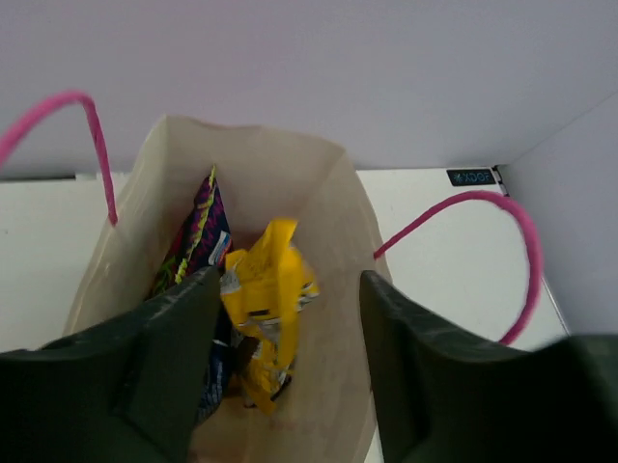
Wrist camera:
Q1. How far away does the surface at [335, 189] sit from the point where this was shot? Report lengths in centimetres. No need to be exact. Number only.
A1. 25

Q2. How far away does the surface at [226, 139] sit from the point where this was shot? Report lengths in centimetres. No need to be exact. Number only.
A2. 23

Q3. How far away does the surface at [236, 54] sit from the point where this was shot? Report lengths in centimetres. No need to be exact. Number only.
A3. 34

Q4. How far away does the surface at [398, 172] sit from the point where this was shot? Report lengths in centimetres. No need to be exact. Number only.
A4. 62

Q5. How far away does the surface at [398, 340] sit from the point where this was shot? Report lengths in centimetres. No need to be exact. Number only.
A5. 8

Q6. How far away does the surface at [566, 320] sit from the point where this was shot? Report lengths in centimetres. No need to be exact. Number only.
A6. 65

